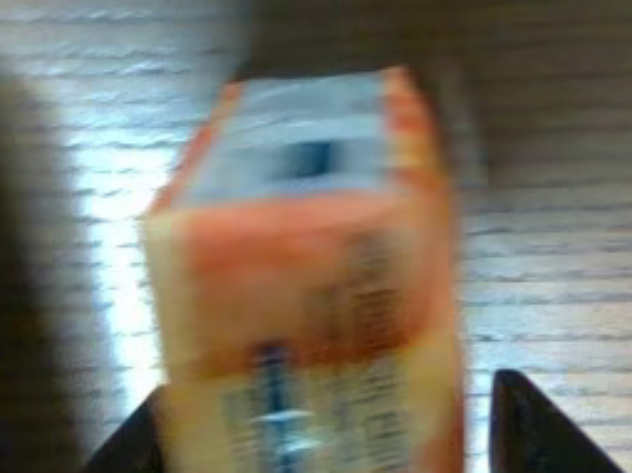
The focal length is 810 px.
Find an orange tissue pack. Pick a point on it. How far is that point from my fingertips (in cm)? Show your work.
Where the fingertips would meet: at (320, 450), depth: about 9.5 cm
Orange tissue pack: at (298, 224), depth: about 7.1 cm
Ahead = object depth - fingertip depth = 7.1 - 9.5 = -2.4 cm
Right of the fingertips: about -0.2 cm
Down from the fingertips: about -2.9 cm
Total distance = sqrt(ahead^2 + right^2 + down^2) = sqrt((-2.4)^2 + (-0.2)^2 + (-2.9)^2) = 3.8 cm
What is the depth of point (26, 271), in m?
0.12
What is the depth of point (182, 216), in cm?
7.2
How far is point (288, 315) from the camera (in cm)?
7.2
